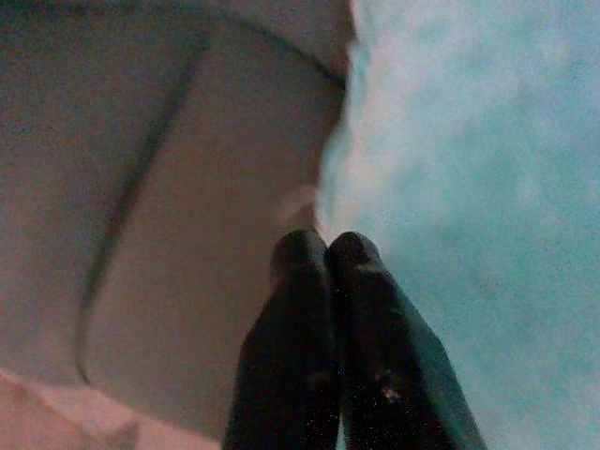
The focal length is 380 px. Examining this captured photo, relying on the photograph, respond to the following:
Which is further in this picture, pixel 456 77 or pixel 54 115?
pixel 54 115

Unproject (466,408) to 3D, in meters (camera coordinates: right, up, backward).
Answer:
(0.026, -0.029, -0.060)

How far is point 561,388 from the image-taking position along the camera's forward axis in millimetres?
91

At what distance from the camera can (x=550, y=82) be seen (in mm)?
101

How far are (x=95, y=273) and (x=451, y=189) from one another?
150 mm

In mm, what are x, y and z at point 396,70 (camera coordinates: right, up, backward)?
(30, 50, -122)

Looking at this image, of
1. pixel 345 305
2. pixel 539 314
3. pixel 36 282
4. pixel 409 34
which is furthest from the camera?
pixel 36 282

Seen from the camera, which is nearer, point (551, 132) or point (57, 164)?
point (551, 132)

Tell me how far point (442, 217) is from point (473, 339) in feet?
0.107

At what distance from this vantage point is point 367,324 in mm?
62

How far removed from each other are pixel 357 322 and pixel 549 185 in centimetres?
6.8

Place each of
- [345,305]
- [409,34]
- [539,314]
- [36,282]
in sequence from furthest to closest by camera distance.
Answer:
1. [36,282]
2. [409,34]
3. [539,314]
4. [345,305]

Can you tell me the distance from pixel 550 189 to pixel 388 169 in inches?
1.67

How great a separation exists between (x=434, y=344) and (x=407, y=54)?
93 millimetres

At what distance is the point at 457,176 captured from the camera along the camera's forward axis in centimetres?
10.4

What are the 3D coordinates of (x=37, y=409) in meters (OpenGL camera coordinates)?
(-0.392, -0.271, -0.552)

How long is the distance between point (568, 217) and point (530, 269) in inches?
0.64

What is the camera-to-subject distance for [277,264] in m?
0.085

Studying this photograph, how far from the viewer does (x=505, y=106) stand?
103mm

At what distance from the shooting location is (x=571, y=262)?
9.2cm

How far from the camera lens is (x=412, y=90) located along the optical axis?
0.116 m

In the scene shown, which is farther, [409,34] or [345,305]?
[409,34]

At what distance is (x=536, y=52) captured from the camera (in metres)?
0.103
